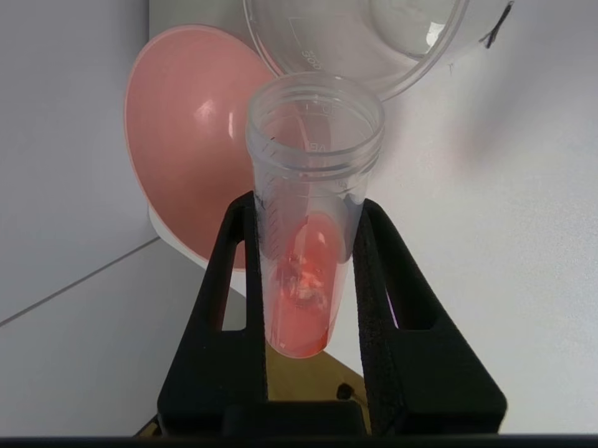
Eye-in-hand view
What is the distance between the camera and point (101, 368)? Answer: Roughly 18.5 in.
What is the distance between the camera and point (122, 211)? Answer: Roughly 15.2 in.
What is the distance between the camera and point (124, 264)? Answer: Roughly 16.6 in.
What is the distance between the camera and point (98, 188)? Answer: Roughly 13.7 in.
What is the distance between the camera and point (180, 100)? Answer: Roughly 11.0 in.
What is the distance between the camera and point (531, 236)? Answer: Roughly 9.3 in.
